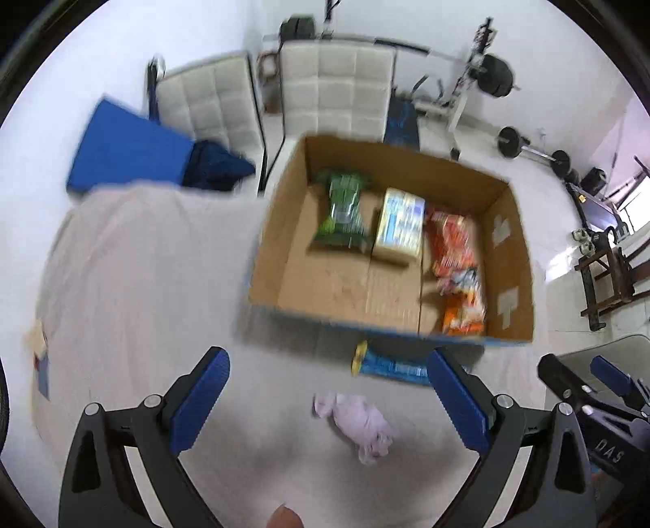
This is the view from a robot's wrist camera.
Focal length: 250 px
Query: Do you have the crumpled lilac cloth in sight? Return a boolean.
Result: True
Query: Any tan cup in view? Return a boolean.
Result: False
